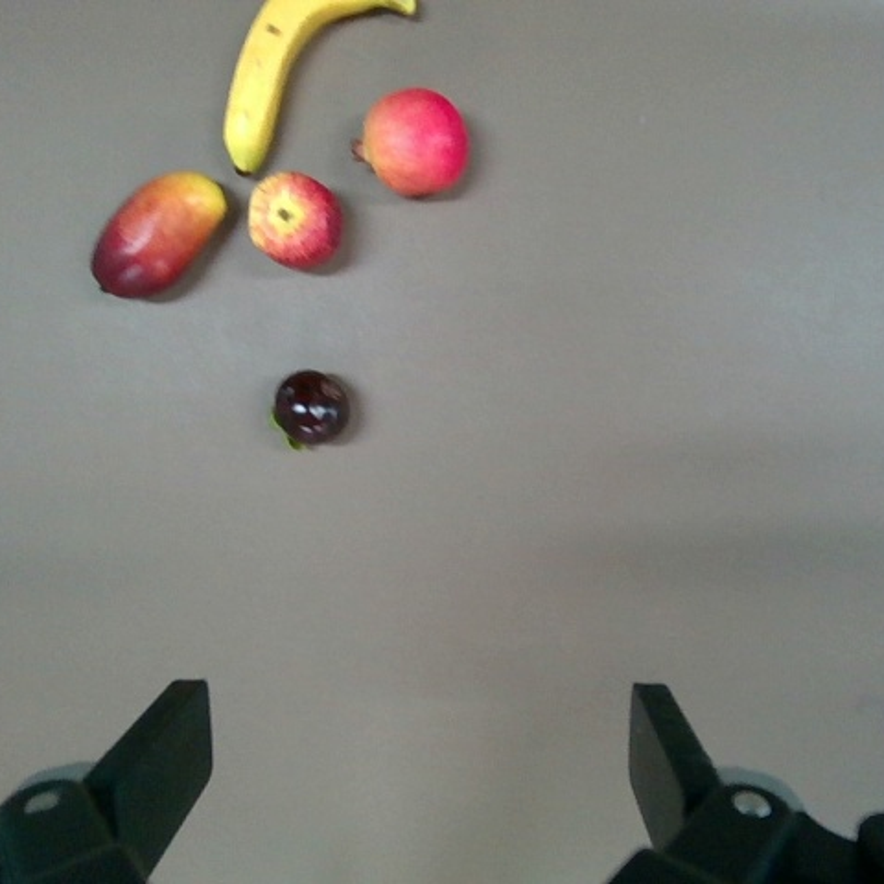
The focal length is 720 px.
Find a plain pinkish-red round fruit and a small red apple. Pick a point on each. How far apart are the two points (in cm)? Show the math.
Plain pinkish-red round fruit: at (415, 133), depth ~ 50.7 cm
Small red apple: at (297, 220), depth ~ 52.4 cm
Gap across the image ~ 10.4 cm
Depth gap = 52.4 - 50.7 = 1.7 cm
Total distance = sqrt(gap across the image**2 + depth gap**2) = sqrt(10.4**2 + 1.7**2) = 10.5 cm
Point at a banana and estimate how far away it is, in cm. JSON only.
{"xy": [244, 133], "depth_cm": 55.0}
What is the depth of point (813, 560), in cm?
60.2
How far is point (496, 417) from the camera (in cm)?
60.0
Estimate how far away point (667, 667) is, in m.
0.618
